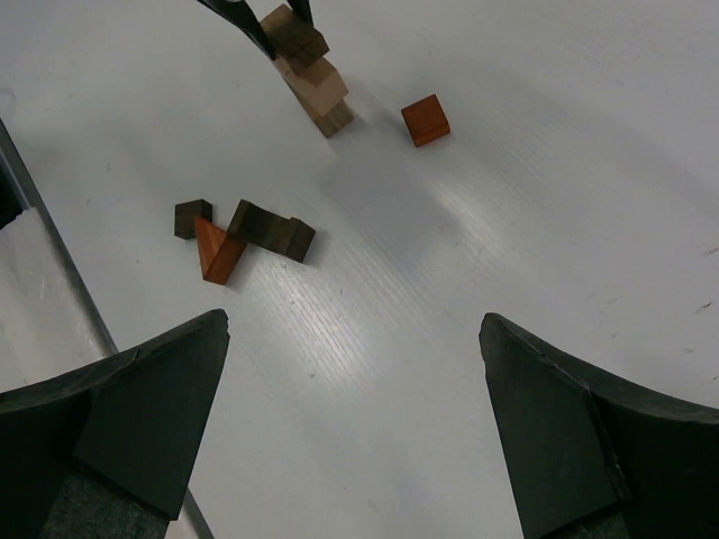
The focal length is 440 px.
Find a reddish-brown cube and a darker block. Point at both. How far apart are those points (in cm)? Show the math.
Reddish-brown cube: pixel (425, 118), depth ≈ 34.2 cm
Darker block: pixel (198, 208), depth ≈ 38.7 cm
Offset across the image ≈ 20.4 cm
Depth offset = 38.7 − 34.2 = 4.5 cm
Straight-line distance = √(offset across the image² + depth offset²) = √(20.4² + 4.5²) = 20.9 cm
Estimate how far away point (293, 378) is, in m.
0.343
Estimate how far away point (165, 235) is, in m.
0.410
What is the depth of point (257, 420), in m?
0.345
